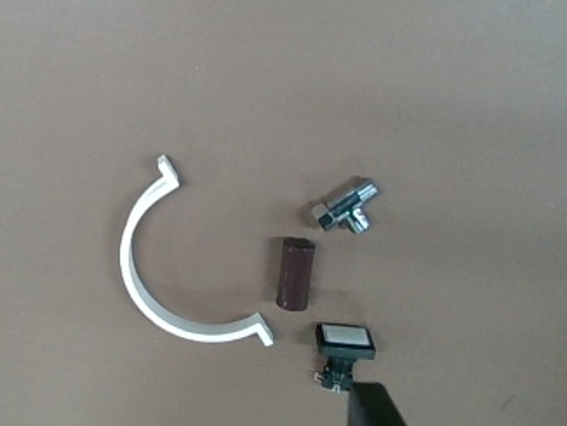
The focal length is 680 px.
Farther one, point 148,129 or point 426,392?
=> Point 426,392.
Check whether the distance from the camera to point 364,195 is below 0.4 metres.
=> No.
What's the z-distance of point 140,129 from the camera? (in m)
=> About 0.584 metres.
How far does the camera sit from point 73,357? (in m)
=> About 0.640 metres.
Report the point-to-point distance between point 426,392 and point 226,153. (in m)
=> About 0.305 metres.
Depth of point 228,369 from the viewer? (in m)
=> About 0.659 metres.
